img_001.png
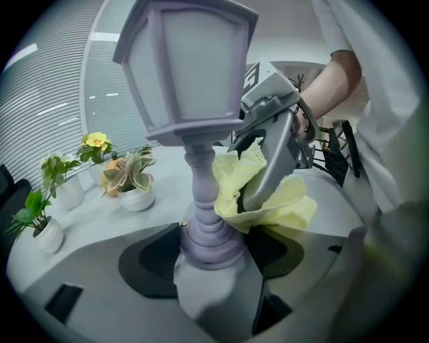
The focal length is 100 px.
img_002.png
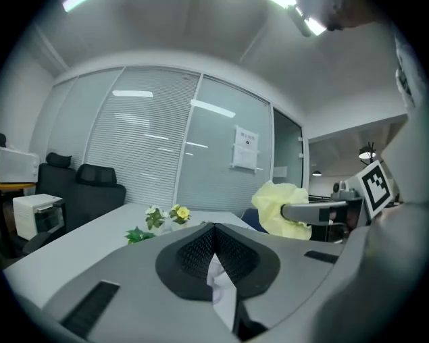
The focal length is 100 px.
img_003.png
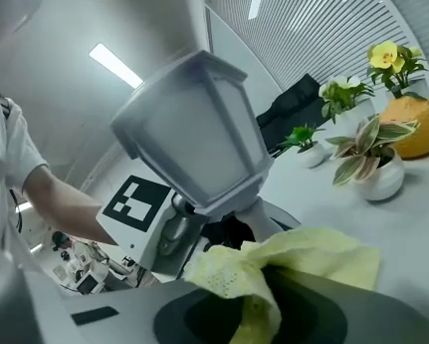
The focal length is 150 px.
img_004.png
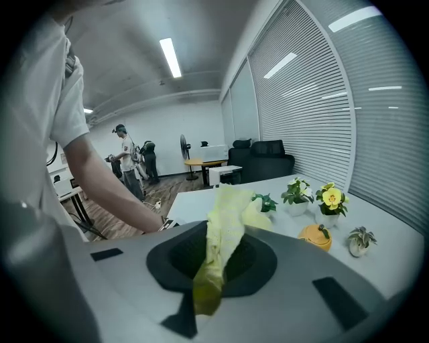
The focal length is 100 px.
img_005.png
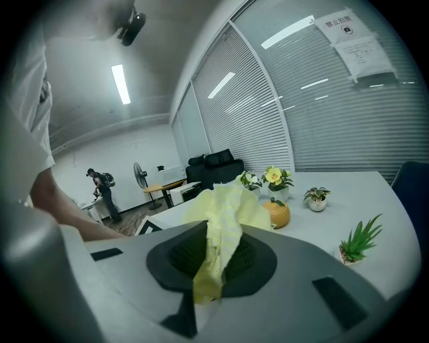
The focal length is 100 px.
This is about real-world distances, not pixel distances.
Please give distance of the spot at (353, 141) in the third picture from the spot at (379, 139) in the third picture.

Around 3.3 centimeters.

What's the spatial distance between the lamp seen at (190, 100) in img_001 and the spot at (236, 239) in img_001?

Looks like 9.9 centimeters.

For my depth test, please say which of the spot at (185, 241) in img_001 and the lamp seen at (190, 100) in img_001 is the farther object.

The spot at (185, 241) in img_001 lies farther out.

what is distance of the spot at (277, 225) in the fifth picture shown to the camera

Approximately 25.0 centimeters.

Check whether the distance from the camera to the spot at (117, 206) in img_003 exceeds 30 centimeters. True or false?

false

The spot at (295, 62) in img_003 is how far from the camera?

It's roughly 84.2 centimeters from the lens.

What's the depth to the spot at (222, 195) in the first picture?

I'd estimate 6.9 centimeters.

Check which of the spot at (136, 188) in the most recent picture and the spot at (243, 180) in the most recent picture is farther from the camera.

I think the spot at (136, 188) in the most recent picture.

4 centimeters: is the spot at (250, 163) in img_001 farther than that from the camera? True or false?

true

